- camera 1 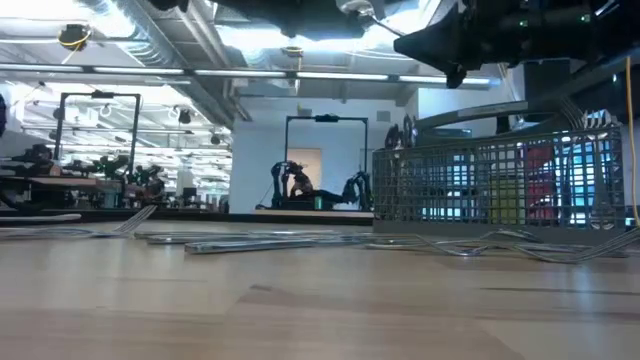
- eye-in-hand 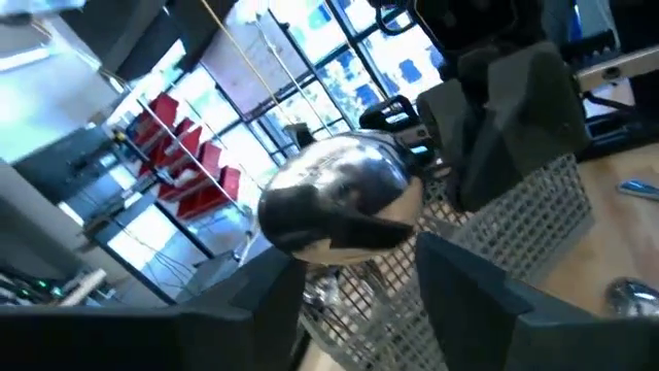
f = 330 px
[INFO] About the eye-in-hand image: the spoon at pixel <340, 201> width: 4.7 cm.
